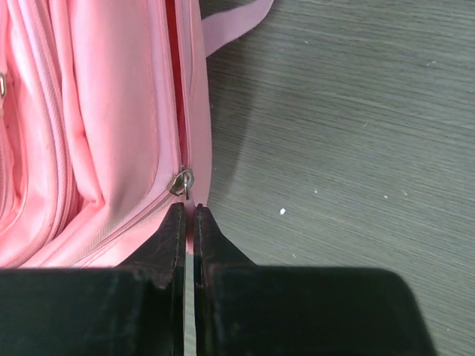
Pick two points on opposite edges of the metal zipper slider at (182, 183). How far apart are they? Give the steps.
Actual size ≈ 1.2 cm
Edges: (179, 196), (188, 168)
Apparent size = √((188 - 179)² + (196 - 168)²) = 29 px
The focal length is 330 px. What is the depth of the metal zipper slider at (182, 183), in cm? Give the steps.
Distance from the camera = focal length · actual size / apparent size = 330 · 1.2 / 29 = 13.7 cm
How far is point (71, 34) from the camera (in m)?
0.123
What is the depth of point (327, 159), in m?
0.227
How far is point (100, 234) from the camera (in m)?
0.138
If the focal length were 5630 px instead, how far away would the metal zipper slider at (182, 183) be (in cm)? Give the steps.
Distance from the camera = focal length · actual size / apparent size = 5630 · 1.2 / 29 = 233.0 cm
